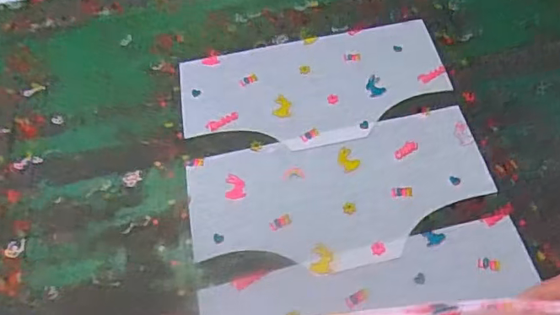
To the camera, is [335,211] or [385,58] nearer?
[335,211]

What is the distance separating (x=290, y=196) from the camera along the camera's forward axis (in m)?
0.538

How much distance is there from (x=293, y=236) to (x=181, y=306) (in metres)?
0.122

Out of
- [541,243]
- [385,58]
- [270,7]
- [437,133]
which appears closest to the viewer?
[541,243]

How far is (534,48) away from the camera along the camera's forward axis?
1.977 ft

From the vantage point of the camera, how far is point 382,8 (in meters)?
0.656

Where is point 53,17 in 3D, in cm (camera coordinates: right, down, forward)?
(-29.9, -18.7, 71.2)

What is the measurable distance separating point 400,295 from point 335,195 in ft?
0.387

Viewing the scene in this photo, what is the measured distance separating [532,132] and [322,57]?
25.5 centimetres

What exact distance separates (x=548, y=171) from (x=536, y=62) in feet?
0.482

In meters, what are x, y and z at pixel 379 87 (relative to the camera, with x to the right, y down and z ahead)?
(0.116, -0.081, 0.595)

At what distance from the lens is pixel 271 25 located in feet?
2.182

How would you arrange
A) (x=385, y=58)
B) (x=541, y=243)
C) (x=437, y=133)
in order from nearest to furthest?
1. (x=541, y=243)
2. (x=437, y=133)
3. (x=385, y=58)

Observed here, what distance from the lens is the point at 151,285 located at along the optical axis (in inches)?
19.96

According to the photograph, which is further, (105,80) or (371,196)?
(105,80)

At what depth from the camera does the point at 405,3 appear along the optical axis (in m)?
0.654

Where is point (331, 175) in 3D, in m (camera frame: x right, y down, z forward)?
(0.055, 0.018, 0.547)

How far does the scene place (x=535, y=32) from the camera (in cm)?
61.5

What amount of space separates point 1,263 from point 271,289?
26.8 centimetres

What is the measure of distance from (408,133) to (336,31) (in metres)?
0.175

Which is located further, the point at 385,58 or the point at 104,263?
the point at 385,58

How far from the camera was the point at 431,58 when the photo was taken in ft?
1.995

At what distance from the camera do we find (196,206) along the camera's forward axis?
543 millimetres
